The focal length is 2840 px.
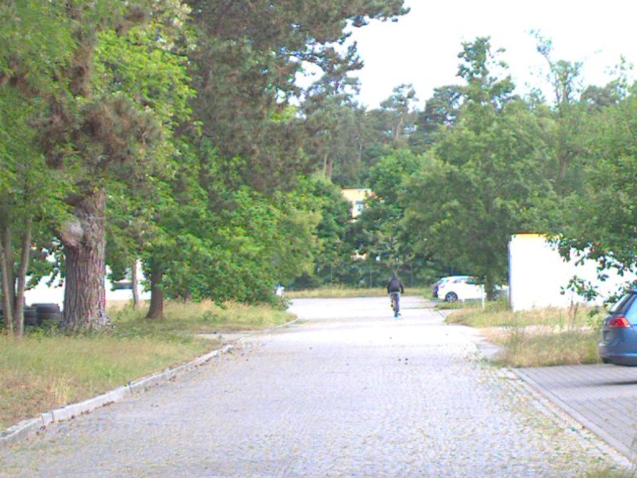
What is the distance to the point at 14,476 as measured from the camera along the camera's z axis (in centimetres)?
2373

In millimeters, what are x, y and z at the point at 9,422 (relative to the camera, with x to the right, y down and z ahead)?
(-3167, 1872, 29127)

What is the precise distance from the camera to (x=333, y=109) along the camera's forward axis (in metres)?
66.5

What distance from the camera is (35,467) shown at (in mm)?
24726

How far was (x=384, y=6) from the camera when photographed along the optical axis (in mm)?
65211

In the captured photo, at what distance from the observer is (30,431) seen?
1170 inches

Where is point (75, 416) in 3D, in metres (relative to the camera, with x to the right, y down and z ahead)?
(-2.83, 2.04, 33.02)

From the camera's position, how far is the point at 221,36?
5619 cm

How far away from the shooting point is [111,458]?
25696 mm

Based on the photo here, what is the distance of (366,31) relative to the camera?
62.3 metres

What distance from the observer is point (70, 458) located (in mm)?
26123

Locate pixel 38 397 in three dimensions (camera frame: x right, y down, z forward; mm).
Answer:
(-3333, 1865, 33851)
